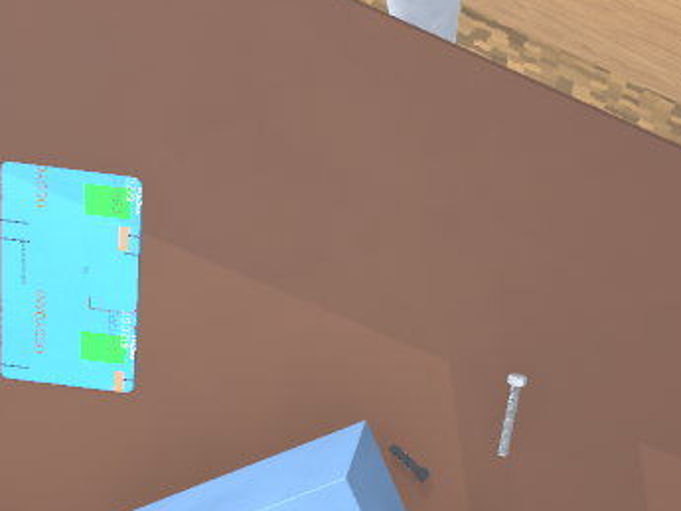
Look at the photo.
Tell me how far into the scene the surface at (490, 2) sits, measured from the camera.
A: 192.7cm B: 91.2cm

B: 91.2cm

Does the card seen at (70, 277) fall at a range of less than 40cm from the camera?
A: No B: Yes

B: Yes

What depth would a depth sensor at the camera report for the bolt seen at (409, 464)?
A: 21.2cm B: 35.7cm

A: 21.2cm

